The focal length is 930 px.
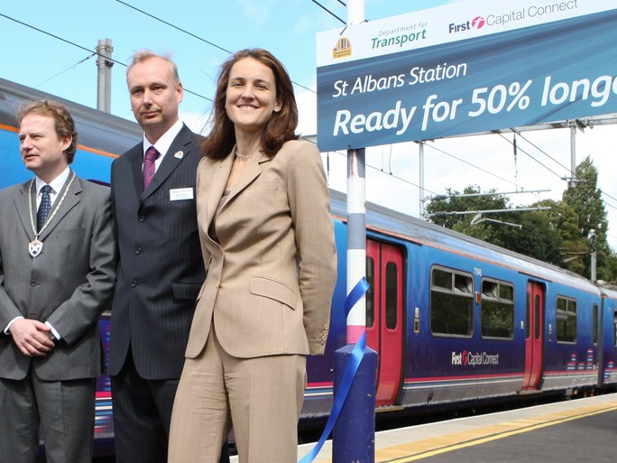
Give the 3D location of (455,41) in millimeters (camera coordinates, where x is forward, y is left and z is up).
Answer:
(4540, -728, 936)

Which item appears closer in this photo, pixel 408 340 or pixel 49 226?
pixel 49 226

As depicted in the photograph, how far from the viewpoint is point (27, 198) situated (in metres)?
3.77

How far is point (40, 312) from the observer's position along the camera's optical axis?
3.63m

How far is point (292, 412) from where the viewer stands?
3157mm

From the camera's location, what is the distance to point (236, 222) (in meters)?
3.18

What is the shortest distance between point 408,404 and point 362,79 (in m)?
7.70

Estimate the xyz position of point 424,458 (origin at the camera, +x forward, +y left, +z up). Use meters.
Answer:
(8.20, -1.03, -2.02)

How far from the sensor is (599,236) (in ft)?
222

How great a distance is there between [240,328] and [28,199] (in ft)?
3.95

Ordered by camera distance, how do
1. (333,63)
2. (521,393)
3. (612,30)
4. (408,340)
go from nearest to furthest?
(612,30) < (333,63) < (408,340) < (521,393)

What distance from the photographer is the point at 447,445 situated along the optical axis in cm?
933

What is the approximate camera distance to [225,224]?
3.19m

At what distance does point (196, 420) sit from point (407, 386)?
28.9ft

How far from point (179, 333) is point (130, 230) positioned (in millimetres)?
450

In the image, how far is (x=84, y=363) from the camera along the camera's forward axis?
12.0 ft

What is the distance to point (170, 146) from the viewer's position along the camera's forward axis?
368 centimetres

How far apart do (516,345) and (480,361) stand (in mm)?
1801

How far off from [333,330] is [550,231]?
5074cm

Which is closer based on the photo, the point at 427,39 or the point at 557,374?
the point at 427,39

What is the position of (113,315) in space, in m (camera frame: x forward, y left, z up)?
(3.56, 0.74, -0.32)

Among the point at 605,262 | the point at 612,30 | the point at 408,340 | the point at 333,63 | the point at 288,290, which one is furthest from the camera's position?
the point at 605,262

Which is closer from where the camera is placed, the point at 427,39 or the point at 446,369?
the point at 427,39
